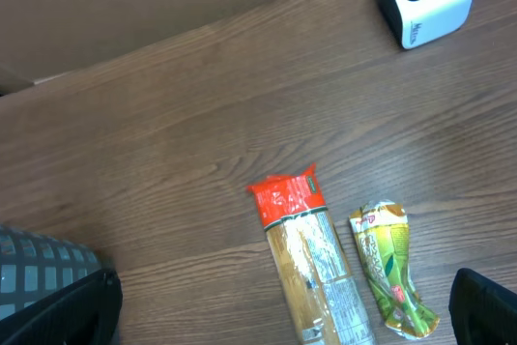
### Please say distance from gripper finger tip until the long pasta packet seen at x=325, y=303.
26.6cm.

